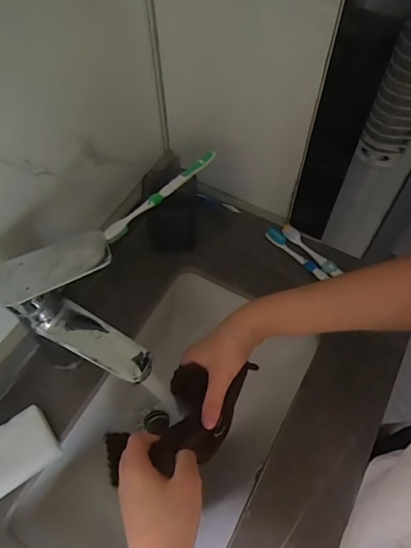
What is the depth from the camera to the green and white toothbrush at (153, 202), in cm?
50.1
